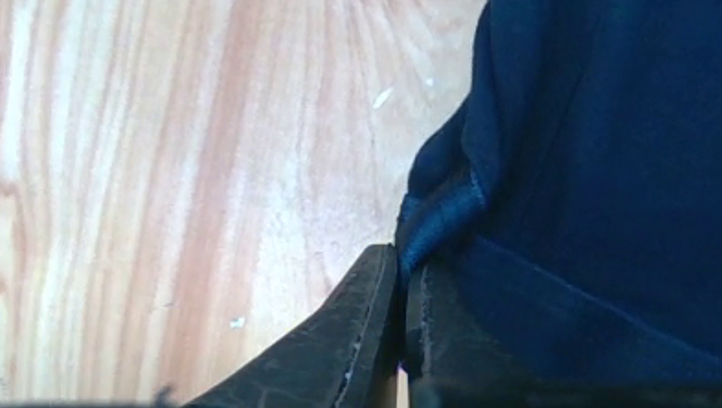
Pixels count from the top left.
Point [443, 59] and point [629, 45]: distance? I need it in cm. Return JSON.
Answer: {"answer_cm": 3.8}
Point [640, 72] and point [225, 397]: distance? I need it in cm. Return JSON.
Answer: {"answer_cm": 10.1}
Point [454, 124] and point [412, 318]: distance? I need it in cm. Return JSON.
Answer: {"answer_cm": 6.1}
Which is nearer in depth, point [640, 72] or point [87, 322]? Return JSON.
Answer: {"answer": "point [640, 72]"}
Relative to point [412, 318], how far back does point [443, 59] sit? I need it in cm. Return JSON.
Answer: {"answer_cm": 5.2}
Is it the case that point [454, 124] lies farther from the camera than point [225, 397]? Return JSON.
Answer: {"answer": true}
